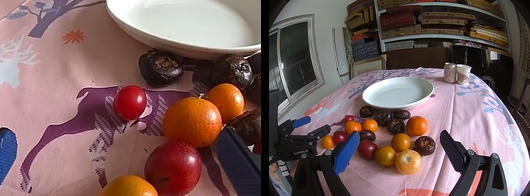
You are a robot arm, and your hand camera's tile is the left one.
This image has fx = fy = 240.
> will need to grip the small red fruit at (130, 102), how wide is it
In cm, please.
2.8
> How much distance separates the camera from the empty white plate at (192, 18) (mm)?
353
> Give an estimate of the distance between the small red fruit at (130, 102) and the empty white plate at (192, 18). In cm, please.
20.9
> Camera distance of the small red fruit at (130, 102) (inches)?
7.9
